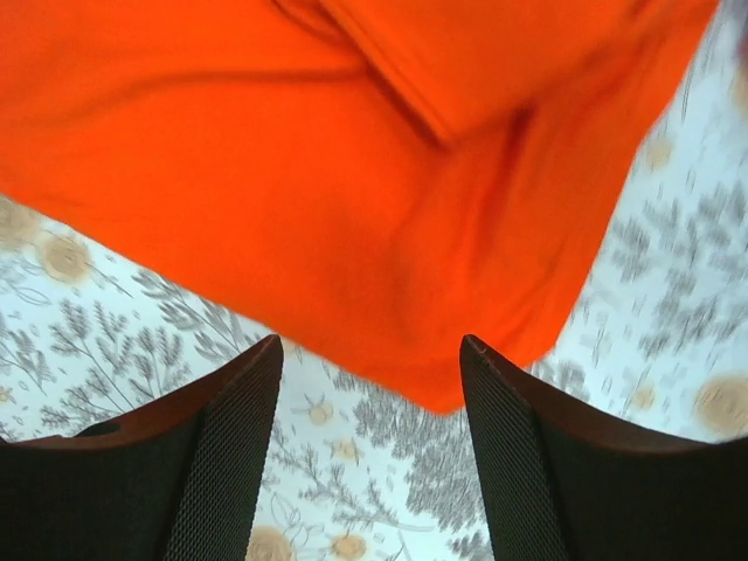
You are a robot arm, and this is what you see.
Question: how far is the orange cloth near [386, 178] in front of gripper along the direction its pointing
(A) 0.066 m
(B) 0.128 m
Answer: (B)

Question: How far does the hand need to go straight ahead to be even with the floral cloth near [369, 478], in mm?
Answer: 10 mm

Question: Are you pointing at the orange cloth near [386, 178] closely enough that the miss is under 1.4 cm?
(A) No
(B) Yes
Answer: (A)

